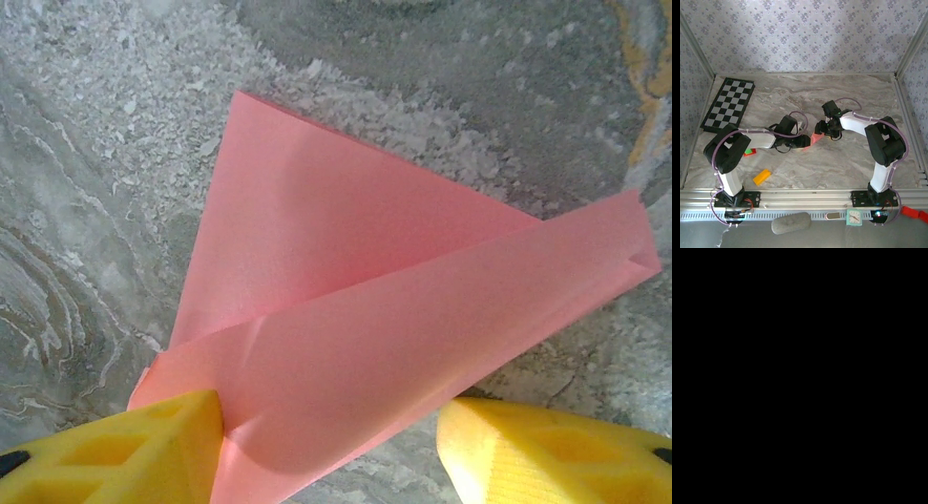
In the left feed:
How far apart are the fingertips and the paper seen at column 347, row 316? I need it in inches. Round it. 1 in
